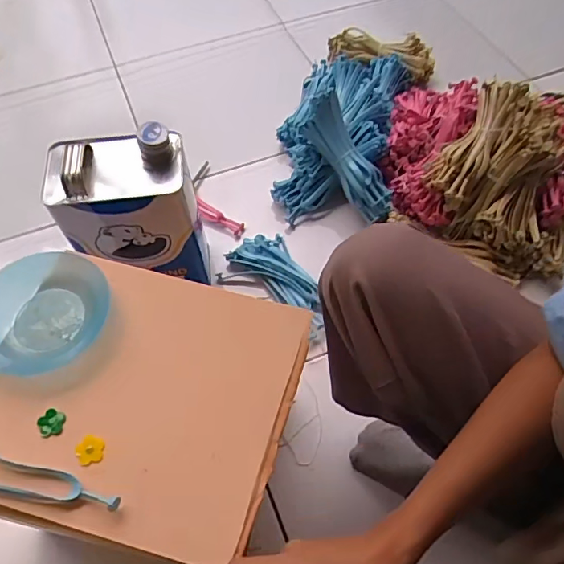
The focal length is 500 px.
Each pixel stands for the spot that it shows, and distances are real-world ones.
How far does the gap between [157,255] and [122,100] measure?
22.73 inches

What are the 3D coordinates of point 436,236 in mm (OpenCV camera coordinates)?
(239, -70, 772)

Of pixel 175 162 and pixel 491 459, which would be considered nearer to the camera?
pixel 491 459

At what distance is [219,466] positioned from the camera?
442 mm

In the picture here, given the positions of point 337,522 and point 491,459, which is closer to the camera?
point 491,459

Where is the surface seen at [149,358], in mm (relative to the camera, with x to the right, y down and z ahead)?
(-126, 73, 477)

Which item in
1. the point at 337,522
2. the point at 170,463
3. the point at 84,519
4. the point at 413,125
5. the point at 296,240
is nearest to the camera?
the point at 84,519

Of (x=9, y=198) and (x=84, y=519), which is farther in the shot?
(x=9, y=198)

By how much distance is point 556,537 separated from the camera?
1.295ft

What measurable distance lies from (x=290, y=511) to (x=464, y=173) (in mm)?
507

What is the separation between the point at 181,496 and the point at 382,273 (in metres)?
0.251

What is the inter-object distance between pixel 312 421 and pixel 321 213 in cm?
34.4

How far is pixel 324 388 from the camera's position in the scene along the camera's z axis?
69.6 cm

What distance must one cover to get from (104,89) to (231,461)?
35.01 inches

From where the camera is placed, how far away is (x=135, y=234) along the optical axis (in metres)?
0.633

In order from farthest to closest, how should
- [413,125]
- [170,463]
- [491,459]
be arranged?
[413,125], [170,463], [491,459]

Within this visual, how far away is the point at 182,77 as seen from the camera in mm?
1138

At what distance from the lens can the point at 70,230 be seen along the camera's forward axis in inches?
24.23

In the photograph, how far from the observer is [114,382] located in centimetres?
46.9

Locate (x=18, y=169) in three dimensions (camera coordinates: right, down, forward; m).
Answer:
(-0.591, -0.253, 1.118)

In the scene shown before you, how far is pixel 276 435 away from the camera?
0.431 m

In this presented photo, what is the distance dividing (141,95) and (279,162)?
456 millimetres

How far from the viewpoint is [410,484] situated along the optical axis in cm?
61.8
